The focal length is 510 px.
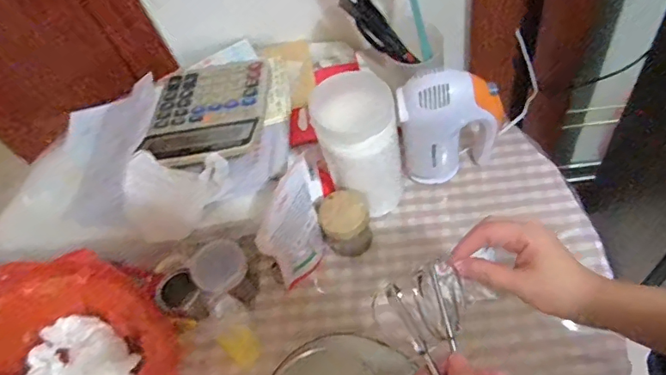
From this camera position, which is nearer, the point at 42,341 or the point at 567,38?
the point at 42,341

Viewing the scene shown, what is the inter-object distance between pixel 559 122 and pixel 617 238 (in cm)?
37.7

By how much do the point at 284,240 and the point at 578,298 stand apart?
0.333m

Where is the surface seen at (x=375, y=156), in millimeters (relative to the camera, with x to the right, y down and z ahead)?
(52, -37, 599)

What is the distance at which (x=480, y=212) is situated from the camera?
0.678 metres

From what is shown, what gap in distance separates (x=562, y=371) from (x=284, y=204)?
14.37 inches

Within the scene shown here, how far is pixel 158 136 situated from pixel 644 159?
1.067 metres

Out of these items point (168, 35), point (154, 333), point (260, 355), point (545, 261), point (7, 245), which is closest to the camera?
point (545, 261)

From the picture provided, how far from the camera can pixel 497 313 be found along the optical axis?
1.342 ft

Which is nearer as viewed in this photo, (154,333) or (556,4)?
(154,333)

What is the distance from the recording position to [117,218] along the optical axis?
0.785 meters

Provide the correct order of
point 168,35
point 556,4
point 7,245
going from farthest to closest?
point 556,4
point 168,35
point 7,245

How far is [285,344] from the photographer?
0.651m

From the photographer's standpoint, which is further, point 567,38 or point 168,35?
point 567,38

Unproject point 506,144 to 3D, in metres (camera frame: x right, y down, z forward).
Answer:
(0.262, -0.065, 0.728)

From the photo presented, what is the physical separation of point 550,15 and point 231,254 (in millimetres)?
881

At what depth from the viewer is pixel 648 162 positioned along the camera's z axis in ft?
3.709

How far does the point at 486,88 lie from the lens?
23.58 inches

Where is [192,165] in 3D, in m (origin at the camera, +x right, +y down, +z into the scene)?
(-0.171, -0.030, 0.690)

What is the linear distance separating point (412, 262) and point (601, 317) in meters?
0.312

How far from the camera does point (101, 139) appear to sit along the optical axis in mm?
830

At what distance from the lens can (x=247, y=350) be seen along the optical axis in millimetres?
648

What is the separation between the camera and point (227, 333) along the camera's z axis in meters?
0.653
